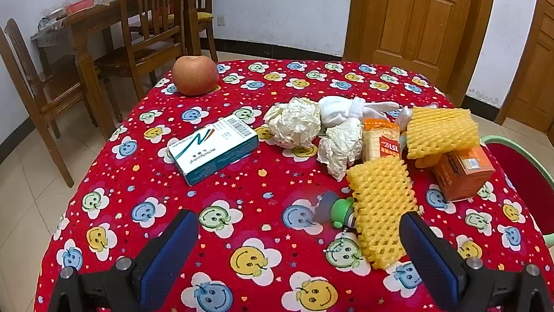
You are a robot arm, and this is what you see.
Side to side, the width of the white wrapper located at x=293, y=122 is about 5.6 cm.
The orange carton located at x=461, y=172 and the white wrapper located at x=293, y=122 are 17.3 cm apart.
